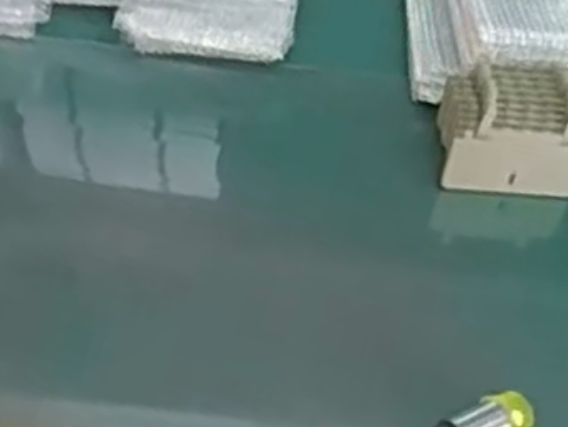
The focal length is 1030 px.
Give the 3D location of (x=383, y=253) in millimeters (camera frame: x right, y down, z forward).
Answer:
(112, 45, 1175)

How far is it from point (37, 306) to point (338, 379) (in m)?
0.34

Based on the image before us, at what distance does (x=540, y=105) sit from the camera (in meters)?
0.66

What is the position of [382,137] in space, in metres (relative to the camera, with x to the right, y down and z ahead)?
(0.109, -0.084, 1.172)

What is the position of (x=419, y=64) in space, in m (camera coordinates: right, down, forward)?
(0.091, -0.100, 0.719)

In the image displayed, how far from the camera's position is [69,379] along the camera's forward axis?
1095mm

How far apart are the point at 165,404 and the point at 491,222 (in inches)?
21.60

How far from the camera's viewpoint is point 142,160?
4.309ft

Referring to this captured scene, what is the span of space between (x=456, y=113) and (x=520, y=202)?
72mm

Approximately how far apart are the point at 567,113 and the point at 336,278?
54.9 cm

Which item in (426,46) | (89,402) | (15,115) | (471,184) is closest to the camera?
(471,184)

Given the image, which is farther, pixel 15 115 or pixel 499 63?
pixel 15 115

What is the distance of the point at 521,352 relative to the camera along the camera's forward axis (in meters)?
1.15

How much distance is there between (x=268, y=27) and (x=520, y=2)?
0.17 m

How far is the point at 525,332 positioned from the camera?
1151mm

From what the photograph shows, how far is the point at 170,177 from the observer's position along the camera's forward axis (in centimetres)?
133.0

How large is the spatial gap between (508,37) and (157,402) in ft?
2.00

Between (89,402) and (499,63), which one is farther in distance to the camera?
(89,402)

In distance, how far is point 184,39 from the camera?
70.2 cm

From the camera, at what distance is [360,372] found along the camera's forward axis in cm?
116.9

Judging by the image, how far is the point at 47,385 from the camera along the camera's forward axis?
1.09 metres

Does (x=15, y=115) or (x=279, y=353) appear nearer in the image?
(x=279, y=353)

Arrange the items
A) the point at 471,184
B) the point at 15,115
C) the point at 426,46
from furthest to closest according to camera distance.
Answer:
the point at 15,115
the point at 426,46
the point at 471,184
